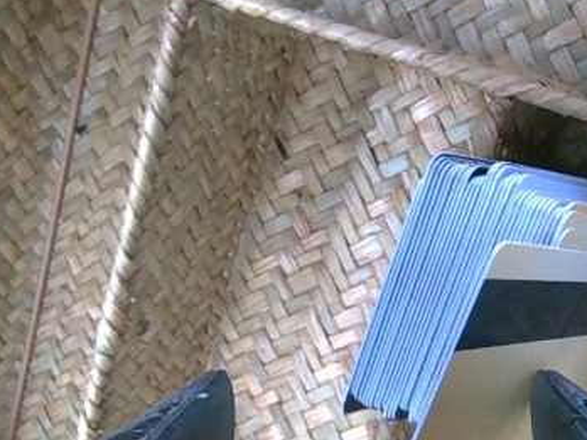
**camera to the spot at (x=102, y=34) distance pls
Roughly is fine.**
11 inches

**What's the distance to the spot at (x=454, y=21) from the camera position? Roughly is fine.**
8 inches

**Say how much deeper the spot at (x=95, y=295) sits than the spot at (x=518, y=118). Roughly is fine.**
4 inches

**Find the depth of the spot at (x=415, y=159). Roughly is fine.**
9 inches

